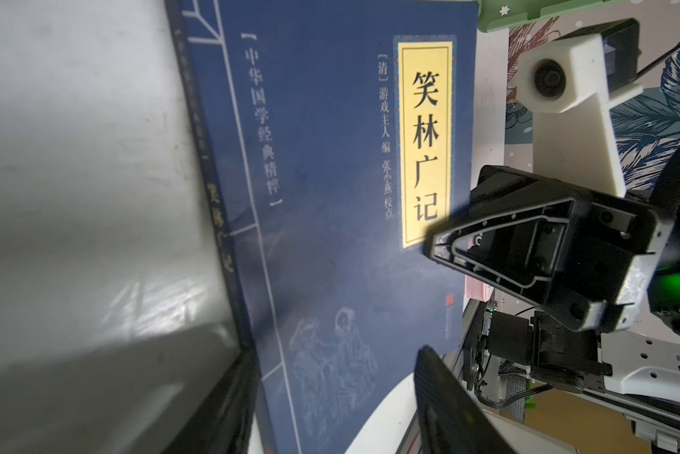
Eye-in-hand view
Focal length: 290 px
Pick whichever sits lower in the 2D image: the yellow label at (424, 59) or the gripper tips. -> the gripper tips
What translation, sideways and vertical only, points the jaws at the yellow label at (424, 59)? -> 0.043 meters to the right, 0.080 meters up
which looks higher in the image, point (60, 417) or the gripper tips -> the gripper tips
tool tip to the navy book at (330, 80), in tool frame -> 0.001 meters to the left, 0.075 meters up, 0.052 meters forward
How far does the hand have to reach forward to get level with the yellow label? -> 0.084 meters
